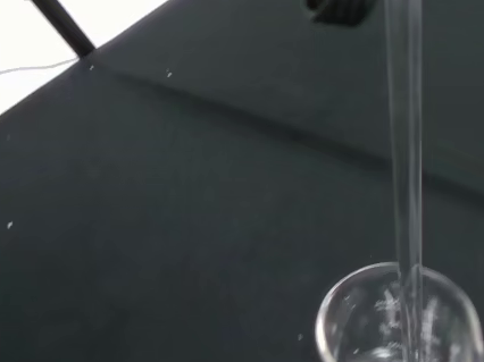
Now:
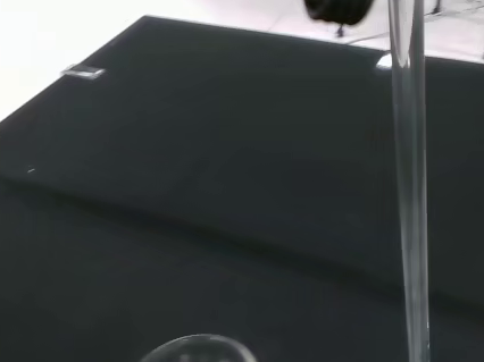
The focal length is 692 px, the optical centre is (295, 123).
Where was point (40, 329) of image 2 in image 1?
[186, 238]
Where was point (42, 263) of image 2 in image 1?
[185, 170]
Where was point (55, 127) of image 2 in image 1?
[190, 32]
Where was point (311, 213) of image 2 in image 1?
[477, 145]
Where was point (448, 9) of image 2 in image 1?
out of view
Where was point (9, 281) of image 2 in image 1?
[152, 185]
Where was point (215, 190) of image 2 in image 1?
[365, 110]
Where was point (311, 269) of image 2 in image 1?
[481, 205]
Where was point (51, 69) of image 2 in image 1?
out of view
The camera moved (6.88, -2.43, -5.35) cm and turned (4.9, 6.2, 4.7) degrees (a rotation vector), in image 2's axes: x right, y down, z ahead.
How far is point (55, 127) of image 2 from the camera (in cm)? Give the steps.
In image 1: (190, 32)
Lens distortion: small
Corrected for the turn = (190, 32) rotated by (-4.9, -6.2, -4.7) degrees = (108, 102)
Disparity in x = 108 - 55 = 53 px
Pixels from centre = 108 - 295 = -187 px
Depth = (focal length * move right - pixels from centre * move ahead) / disparity = (692 * 6.88 - (-187) * (-5.35)) / 53 = (4760.96 - 1000.45) / 53 = 3760.51 / 53 = 71.0 cm
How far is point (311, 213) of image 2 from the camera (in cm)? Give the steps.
In image 1: (477, 145)
Lens distortion: small
Corrected for the turn = (477, 145) rotated by (-4.9, -6.2, -4.7) degrees = (403, 192)
Disparity in x = 403 - 311 = 92 px
Pixels from centre = 403 - 295 = 108 px
Depth = (focal length * move right - pixels from centre * move ahead) / disparity = (692 * 6.88 - 108 * (-5.35)) / 92 = (4760.96 - (-577.8)) / 92 = 5338.76 / 92 = 58.0 cm
